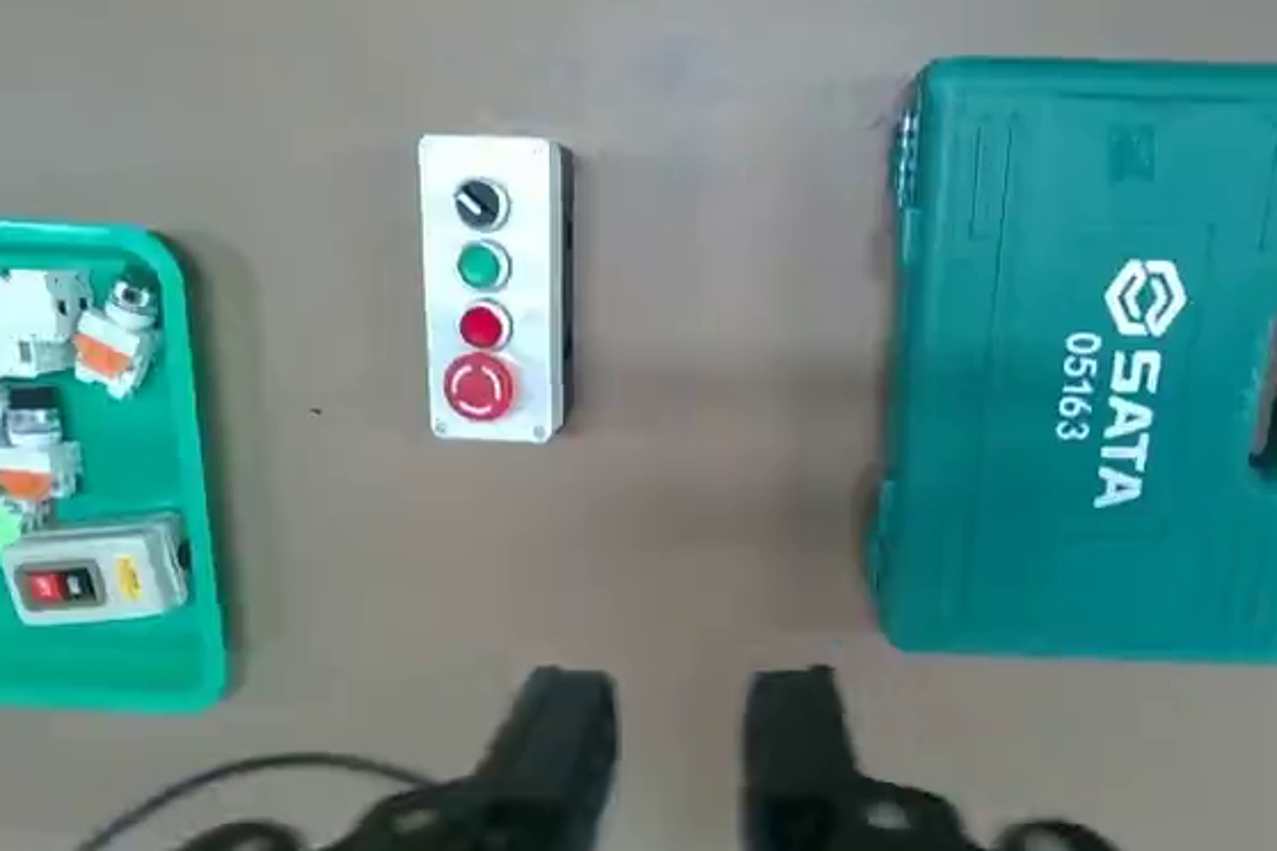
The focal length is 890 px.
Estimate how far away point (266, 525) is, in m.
0.608
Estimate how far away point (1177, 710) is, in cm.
62.6
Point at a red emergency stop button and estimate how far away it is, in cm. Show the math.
Location: (474, 380)
Edge pixels: (445, 386), (513, 386)
Apparent size = 513 - 445 = 68 px
Real size ≈ 3.7 cm
Depth = focal length * real size / apparent size = 890 * 3.7 / 68 = 48.4 cm
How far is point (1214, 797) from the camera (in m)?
0.644
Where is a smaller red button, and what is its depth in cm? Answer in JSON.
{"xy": [486, 323], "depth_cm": 49.1}
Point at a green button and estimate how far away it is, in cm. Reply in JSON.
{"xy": [481, 261], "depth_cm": 48.3}
